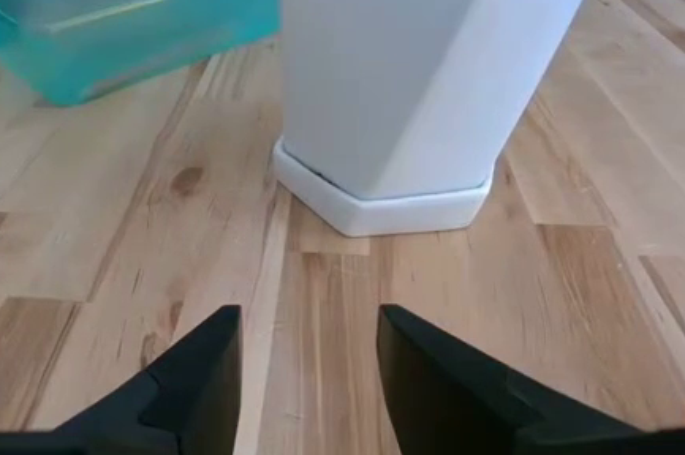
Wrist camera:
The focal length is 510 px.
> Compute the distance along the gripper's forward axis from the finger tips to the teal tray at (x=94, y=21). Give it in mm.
305 mm
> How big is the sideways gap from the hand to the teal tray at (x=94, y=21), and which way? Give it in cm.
13.7 cm to the left
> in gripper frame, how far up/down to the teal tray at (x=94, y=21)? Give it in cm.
7.3 cm up
